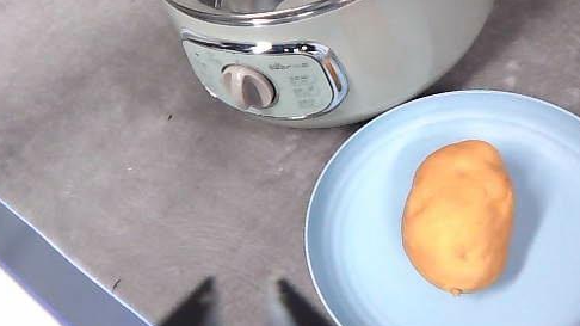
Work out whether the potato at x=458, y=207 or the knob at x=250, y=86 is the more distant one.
Probably the knob.
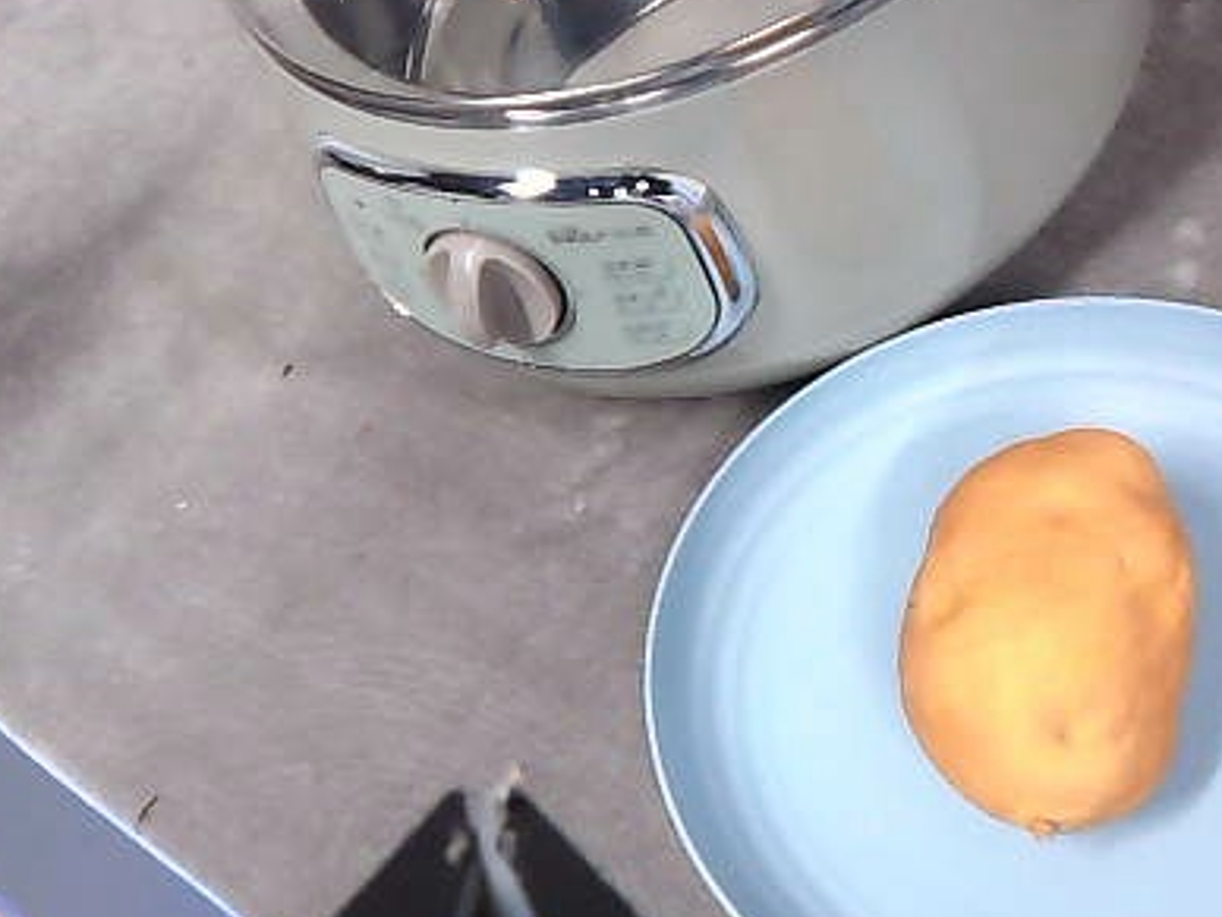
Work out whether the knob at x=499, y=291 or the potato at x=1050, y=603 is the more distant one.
Probably the knob.
